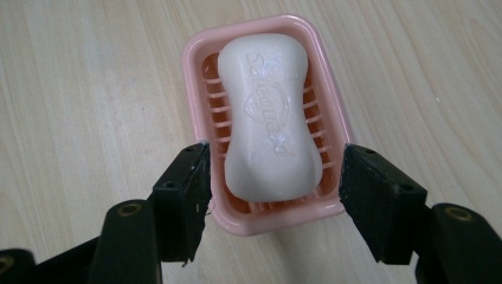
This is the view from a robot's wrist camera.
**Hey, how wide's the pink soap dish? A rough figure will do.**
around 8cm

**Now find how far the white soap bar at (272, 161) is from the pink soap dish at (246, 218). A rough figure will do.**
around 3cm

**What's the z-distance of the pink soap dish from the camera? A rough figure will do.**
around 13cm

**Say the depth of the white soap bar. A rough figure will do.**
around 12cm

